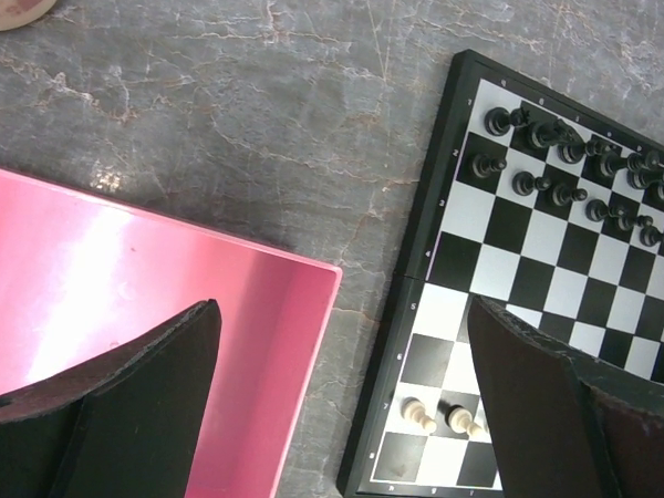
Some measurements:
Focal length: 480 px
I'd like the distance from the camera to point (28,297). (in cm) ~23.4 centimetres.
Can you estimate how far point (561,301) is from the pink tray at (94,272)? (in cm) ~29.1 centimetres.
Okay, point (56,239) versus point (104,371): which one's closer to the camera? Point (104,371).
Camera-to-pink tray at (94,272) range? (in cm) ~24.2 centimetres.
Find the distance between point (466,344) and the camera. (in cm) ~30.3 centimetres.
